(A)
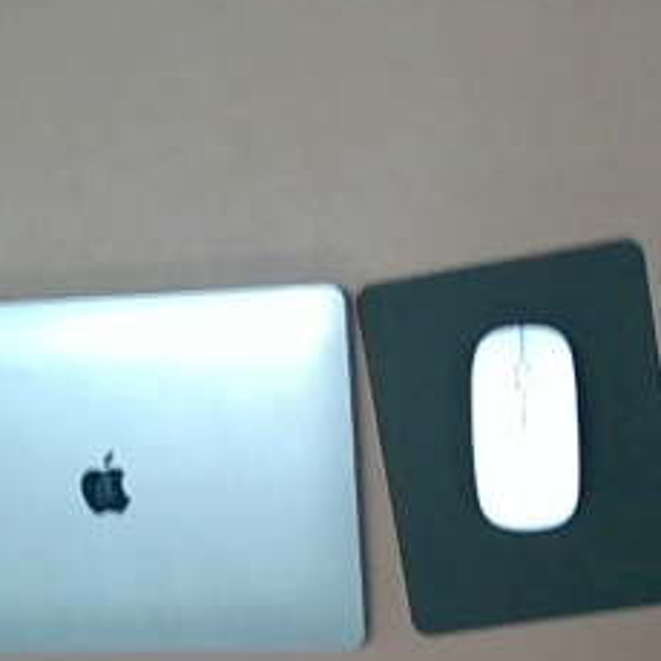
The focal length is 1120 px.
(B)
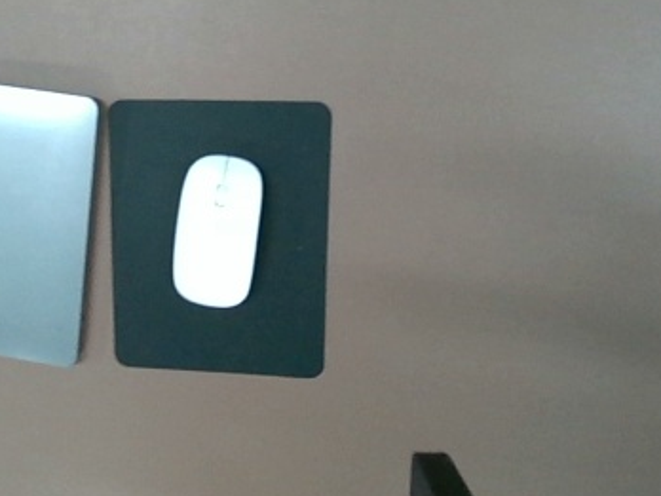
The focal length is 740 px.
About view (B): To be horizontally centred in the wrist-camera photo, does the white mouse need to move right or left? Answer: right
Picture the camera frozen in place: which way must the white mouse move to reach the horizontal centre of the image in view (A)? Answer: left
